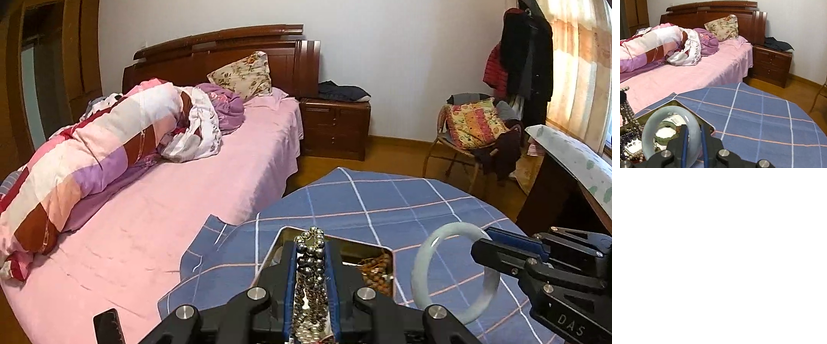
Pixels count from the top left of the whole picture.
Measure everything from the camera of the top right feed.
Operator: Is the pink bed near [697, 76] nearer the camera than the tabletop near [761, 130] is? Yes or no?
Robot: no
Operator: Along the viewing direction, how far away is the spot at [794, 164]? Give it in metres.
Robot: 0.226 m
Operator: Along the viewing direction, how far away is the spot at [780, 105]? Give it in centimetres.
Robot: 39.5 cm
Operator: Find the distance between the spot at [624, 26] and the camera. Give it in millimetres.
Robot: 2091 mm
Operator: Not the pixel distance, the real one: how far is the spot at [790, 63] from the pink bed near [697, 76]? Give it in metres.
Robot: 1.220 m
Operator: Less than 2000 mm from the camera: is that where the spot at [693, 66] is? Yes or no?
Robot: yes
